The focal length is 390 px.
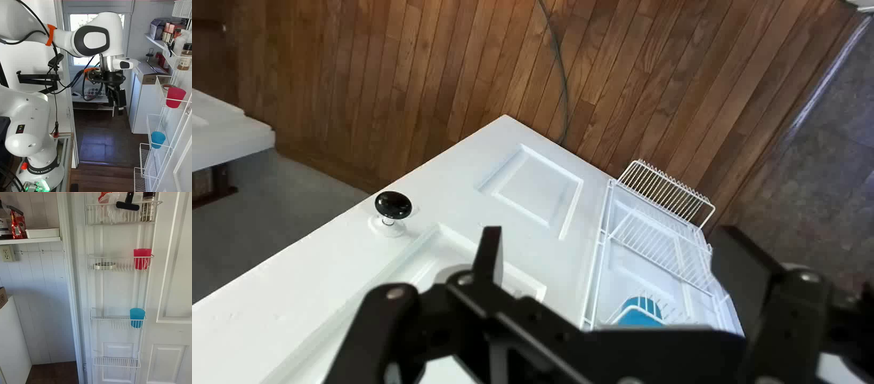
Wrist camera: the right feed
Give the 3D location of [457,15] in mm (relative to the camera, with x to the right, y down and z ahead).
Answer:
(-248, -572, 1244)

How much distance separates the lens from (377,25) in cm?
132.0

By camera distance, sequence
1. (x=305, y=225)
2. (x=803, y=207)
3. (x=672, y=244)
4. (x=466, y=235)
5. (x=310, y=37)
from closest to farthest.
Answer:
(x=466, y=235)
(x=672, y=244)
(x=803, y=207)
(x=310, y=37)
(x=305, y=225)

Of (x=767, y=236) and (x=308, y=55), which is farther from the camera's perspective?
(x=308, y=55)

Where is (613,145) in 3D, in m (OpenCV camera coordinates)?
(0.255, -0.163, 1.284)

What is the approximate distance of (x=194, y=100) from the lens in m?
1.562

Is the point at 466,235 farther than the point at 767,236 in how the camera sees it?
No

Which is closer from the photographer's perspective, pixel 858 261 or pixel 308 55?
pixel 858 261

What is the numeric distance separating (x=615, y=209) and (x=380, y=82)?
3.142ft

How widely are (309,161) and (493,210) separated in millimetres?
1217

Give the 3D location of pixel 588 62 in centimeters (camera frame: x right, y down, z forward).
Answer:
(16.3, -40.7, 120.2)

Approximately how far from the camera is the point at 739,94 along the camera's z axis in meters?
1.130

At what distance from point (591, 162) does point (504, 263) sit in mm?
735

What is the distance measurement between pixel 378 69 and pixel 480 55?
15.45 inches

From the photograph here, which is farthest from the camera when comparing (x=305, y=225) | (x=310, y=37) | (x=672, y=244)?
(x=305, y=225)

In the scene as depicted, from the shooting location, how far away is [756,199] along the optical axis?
1229 mm

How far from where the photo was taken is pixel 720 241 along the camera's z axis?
153 mm

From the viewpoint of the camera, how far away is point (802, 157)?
1.150m

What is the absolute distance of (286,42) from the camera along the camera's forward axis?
1.427 m

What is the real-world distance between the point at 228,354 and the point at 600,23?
1.126 m

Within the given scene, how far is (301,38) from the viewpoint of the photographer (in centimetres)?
140.8

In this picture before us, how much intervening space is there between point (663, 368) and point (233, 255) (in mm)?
1820

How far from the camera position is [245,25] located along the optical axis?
1437mm
